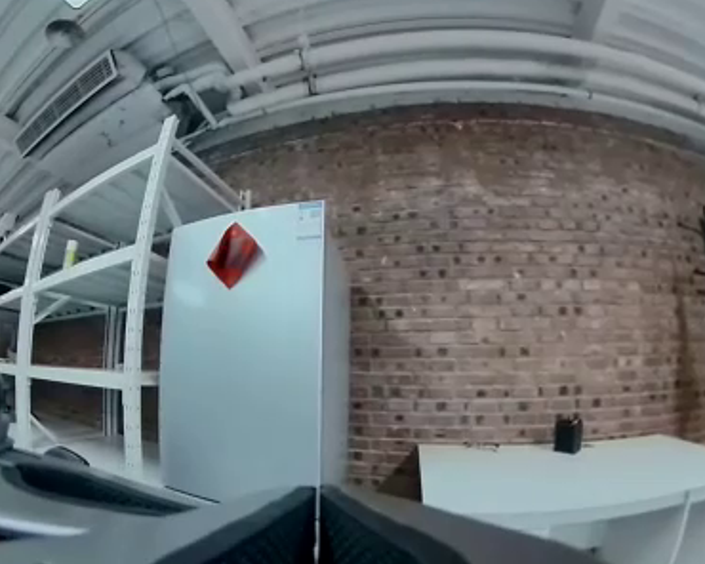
closer: the desk at [566, 469] or point [265, 185]: desk at [566, 469]
deeper of point [239, 239] and point [568, 181]: point [568, 181]
point [347, 221] depth estimate (meters): 1.45
depth at point [326, 195] (meters): 1.52
point [559, 210] depth (meters): 1.30
